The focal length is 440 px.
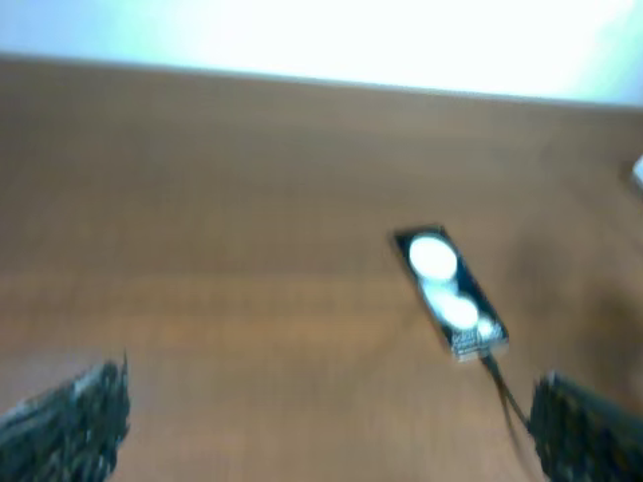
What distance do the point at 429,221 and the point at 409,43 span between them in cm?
34.5

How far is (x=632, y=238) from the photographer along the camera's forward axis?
1.891 feet

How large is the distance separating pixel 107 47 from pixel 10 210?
344 mm

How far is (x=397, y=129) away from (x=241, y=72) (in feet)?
0.908

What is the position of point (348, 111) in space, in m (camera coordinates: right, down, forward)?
(0.044, -0.206, 0.691)

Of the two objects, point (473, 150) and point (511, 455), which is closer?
point (511, 455)

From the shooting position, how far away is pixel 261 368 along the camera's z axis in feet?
1.298

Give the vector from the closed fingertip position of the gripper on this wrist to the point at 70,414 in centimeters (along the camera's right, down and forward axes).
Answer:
(-4.6, -0.4, -1.8)

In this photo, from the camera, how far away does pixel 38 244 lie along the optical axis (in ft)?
1.497

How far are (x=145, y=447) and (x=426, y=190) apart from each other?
1.438ft

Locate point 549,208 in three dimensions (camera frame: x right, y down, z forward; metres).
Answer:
(0.321, -0.046, 0.597)

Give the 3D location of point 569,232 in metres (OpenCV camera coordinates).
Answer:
(0.335, -0.012, 0.570)

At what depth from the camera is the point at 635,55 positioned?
0.751 metres

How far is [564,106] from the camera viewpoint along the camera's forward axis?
80.0 cm

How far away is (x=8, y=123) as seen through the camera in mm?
574

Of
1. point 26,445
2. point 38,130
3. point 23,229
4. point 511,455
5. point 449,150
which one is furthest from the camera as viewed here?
point 449,150

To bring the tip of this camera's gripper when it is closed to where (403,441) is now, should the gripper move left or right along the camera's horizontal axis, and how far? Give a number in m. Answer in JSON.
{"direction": "right", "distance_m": 0.068}

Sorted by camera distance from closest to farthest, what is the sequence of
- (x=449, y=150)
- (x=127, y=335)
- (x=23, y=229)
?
(x=127, y=335), (x=23, y=229), (x=449, y=150)

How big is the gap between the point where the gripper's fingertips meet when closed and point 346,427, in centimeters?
30.3

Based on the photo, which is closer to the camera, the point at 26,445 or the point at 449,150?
the point at 26,445

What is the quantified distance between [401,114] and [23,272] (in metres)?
0.555

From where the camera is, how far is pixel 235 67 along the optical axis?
2.395 ft

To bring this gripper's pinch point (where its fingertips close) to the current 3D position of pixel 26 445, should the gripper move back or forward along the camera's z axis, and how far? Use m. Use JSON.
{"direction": "back", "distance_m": 0.028}

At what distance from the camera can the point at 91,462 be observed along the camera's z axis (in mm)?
85

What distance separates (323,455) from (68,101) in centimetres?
58.1

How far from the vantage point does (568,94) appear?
0.806 metres
